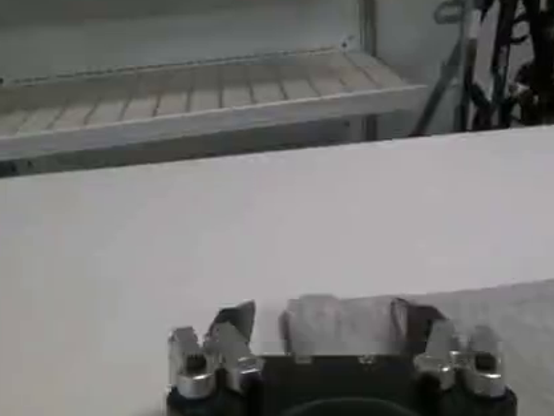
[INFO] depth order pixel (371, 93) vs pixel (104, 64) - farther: pixel (104, 64)
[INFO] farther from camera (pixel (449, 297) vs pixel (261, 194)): pixel (261, 194)
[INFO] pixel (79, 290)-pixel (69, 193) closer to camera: pixel (79, 290)
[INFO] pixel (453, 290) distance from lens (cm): 24.1
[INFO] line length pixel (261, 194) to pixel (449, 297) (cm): 17.2
